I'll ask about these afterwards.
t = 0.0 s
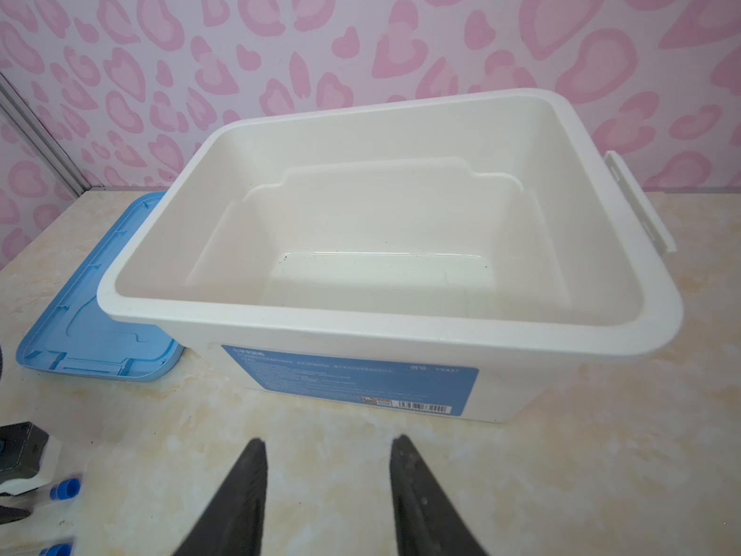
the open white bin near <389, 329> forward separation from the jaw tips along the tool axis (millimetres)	66
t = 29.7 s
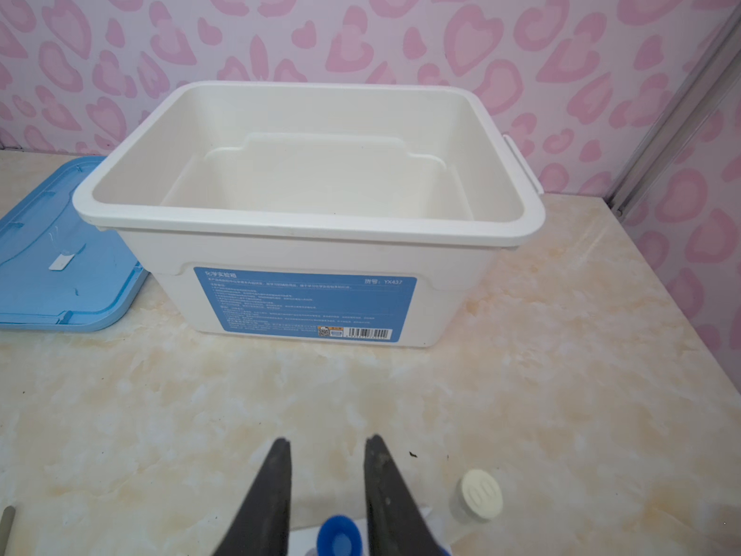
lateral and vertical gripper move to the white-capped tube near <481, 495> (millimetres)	59 to the right; 33 down
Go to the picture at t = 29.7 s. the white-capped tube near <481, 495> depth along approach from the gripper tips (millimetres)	8
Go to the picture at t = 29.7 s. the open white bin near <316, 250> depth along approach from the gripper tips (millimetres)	146
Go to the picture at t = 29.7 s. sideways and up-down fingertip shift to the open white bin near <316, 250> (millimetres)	3 to the left; 0 up
